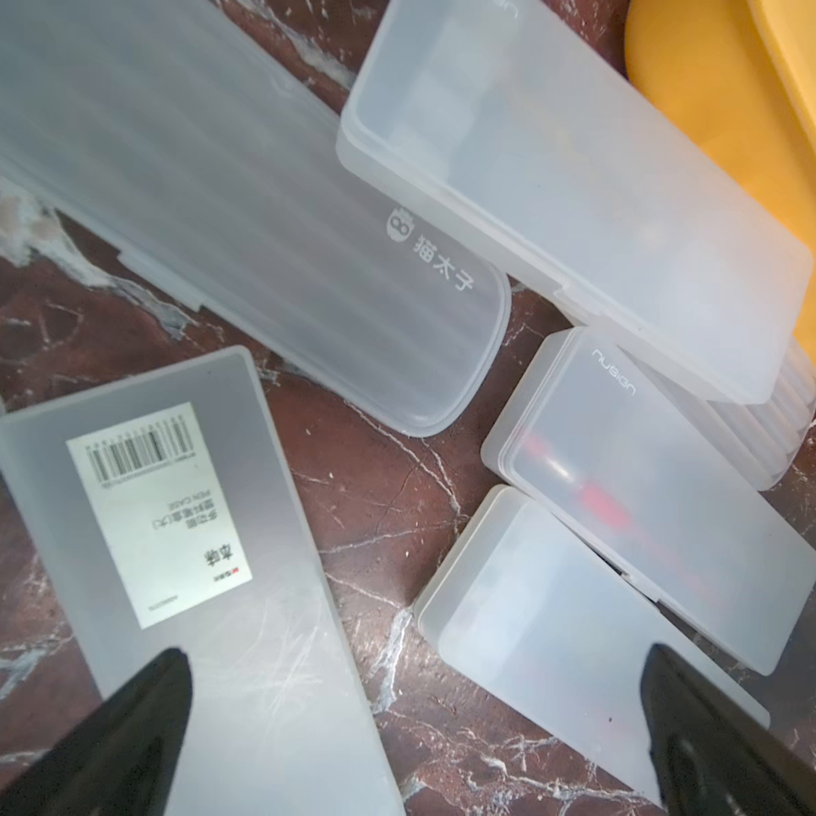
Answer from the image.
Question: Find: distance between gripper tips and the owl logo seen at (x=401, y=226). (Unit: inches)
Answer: 5.2

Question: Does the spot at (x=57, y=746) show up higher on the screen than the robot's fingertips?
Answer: no

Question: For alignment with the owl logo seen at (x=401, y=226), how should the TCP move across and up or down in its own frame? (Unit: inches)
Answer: left: 0.2, up: 2.7

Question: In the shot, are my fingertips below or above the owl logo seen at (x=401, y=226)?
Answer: below

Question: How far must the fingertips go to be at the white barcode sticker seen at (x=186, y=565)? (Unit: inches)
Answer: 3.2

